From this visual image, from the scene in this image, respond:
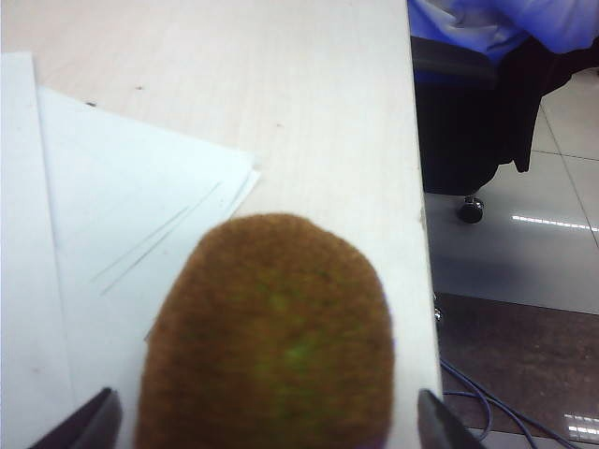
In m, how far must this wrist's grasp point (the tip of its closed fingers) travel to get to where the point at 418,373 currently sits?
0.056

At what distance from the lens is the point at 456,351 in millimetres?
953

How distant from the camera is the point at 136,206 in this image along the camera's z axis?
0.519 ft

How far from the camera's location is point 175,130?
0.612ft

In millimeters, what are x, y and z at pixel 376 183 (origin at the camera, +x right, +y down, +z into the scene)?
(29, -18, 179)

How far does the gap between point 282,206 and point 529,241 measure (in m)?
1.179

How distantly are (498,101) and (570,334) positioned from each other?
2.095 feet

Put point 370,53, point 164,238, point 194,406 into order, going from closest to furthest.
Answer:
1. point 194,406
2. point 164,238
3. point 370,53

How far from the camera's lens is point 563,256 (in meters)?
1.147

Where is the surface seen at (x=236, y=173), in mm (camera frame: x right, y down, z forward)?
(-29, -21, 174)

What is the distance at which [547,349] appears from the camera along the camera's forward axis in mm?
971

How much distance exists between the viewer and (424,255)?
0.158 m

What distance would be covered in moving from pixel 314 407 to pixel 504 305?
1.082 m

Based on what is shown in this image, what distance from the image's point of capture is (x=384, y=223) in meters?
0.166

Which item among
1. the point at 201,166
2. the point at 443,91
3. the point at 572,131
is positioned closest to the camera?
the point at 201,166

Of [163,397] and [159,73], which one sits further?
[159,73]

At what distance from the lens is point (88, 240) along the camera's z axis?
14.7 cm

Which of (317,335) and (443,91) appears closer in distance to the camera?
(317,335)

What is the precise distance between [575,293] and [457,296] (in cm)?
31.3

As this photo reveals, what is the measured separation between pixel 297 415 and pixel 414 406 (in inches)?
2.44

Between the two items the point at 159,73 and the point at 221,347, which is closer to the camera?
the point at 221,347

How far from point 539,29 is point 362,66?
1.375 feet

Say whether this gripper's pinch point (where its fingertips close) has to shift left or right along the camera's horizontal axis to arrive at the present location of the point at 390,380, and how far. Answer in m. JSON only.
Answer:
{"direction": "right", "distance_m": 0.027}

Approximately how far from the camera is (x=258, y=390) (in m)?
0.075

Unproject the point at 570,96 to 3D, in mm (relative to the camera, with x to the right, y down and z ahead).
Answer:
(1025, -503, 1663)

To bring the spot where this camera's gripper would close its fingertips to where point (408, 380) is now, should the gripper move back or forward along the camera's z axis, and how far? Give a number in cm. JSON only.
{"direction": "forward", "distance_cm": 3.3}

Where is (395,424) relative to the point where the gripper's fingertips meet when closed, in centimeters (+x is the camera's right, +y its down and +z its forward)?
(3.4, 1.8, 2.5)
